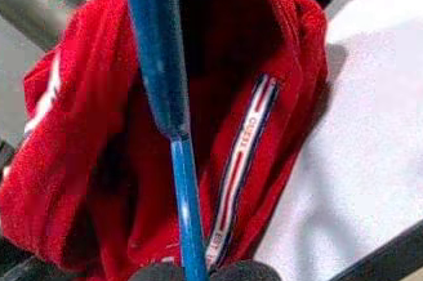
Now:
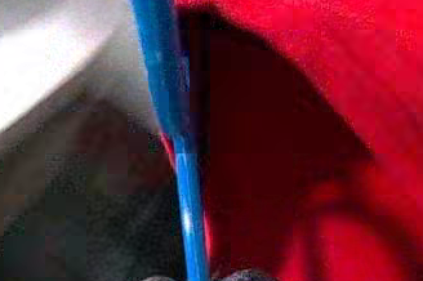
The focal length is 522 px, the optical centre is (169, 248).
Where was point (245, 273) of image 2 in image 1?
on the gripper
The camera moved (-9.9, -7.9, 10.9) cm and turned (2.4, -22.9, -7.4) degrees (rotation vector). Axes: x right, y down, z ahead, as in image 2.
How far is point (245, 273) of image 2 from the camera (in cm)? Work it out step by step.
In image 1: it moves with the camera, so can't triangulate
Depth by eye ≈ 8.9 cm
